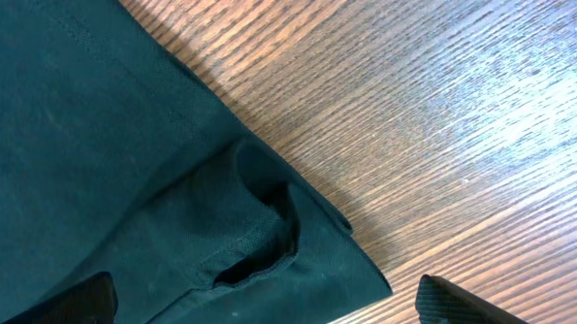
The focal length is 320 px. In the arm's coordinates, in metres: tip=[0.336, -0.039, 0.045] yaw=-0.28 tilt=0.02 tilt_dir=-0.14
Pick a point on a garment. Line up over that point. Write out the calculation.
Garment: at (126, 183)
Going straight down, the gripper lands at: (271, 211)
Gap right in the picture ≈ -0.066 m
Gap up in the picture ≈ 0.007 m
Picture right, in the arm's axes = (cos(yaw), sin(yaw)) = (cos(-0.28), sin(-0.28)) = (0.961, -0.276)
Picture up, in the arm's axes = (-sin(yaw), cos(yaw)) = (0.276, 0.961)
Move = gap right * picture right + gap up * picture up = -0.066 * (0.961, -0.276) + 0.007 * (0.276, 0.961) = (-0.061, 0.025) m
Goal = tip + move = (0.336, -0.039) + (-0.061, 0.025) = (0.275, -0.014) m
Length of the move = sqrt((-0.061)^2 + 0.025^2) = 0.066 m
Lined up already (within 0.02 m)? 0.066 >= 0.02, so no
